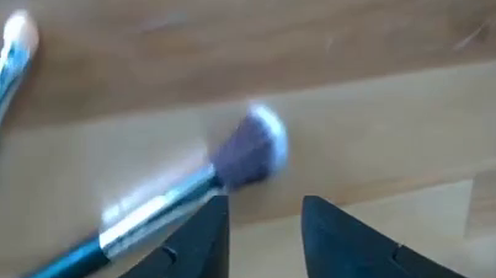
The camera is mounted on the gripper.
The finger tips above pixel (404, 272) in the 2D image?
Yes.
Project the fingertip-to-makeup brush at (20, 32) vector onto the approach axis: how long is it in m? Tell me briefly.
About 0.021 meters.
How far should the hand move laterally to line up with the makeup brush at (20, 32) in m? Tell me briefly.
Roughly 0.071 meters to the left.
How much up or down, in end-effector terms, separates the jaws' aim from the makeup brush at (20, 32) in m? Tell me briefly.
Go 0.045 meters up.
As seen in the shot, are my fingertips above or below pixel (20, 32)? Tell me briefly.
The fingertips appear below pixel (20, 32) in the shot.
